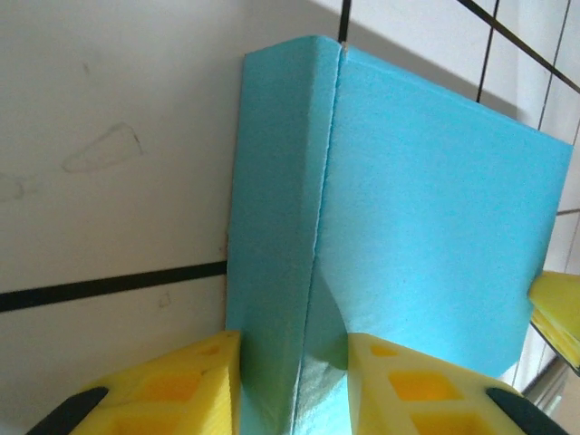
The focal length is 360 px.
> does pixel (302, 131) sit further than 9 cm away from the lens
No.
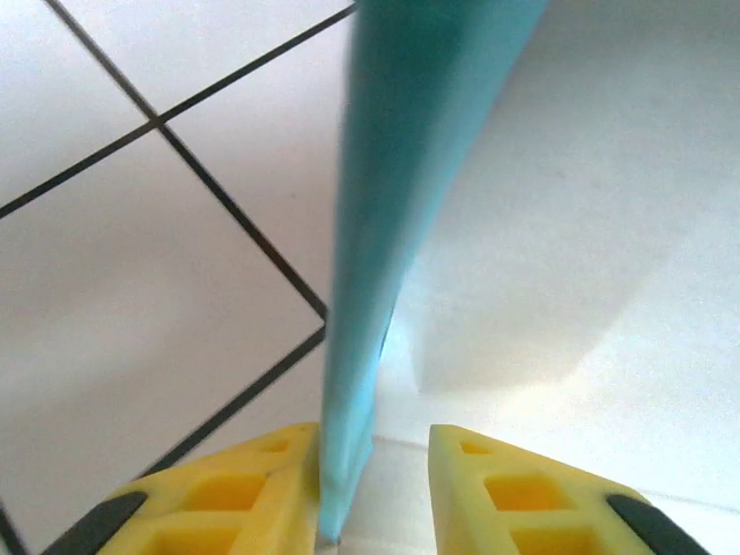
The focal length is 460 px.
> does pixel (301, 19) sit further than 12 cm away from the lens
Yes.
